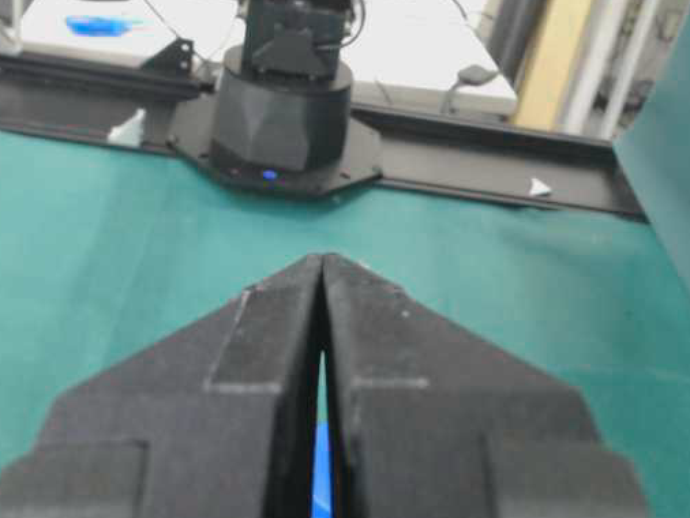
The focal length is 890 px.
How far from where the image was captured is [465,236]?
675 millimetres

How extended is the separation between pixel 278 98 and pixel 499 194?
0.213 m

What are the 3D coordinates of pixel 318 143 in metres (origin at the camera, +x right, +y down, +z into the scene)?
(-0.020, -0.088, 0.676)

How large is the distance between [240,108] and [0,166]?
196 mm

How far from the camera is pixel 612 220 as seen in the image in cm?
72.9

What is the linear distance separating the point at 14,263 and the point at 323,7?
268 millimetres

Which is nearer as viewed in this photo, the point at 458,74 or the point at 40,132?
the point at 40,132

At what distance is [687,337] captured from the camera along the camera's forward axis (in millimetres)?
593

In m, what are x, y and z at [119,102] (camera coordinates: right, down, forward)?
(-0.210, -0.146, 0.819)

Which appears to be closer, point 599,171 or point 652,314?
point 652,314

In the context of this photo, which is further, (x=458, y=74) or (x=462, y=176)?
(x=458, y=74)

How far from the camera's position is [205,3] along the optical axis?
1.152 metres

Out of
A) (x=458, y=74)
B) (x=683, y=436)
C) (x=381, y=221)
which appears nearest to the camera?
(x=683, y=436)

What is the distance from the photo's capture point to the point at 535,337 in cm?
57.2

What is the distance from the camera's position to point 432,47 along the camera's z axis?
1183 millimetres

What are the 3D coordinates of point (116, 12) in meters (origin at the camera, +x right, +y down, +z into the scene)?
(-0.280, -0.301, 1.074)

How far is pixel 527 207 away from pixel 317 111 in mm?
197

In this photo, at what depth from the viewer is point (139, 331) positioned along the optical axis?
0.527 meters

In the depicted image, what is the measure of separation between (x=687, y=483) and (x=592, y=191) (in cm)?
35.0

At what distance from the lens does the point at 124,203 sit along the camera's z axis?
2.155ft

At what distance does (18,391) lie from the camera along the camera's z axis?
1.544 feet

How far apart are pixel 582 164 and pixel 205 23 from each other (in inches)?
19.97

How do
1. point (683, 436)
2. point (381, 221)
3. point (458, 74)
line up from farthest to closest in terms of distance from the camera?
point (458, 74), point (381, 221), point (683, 436)
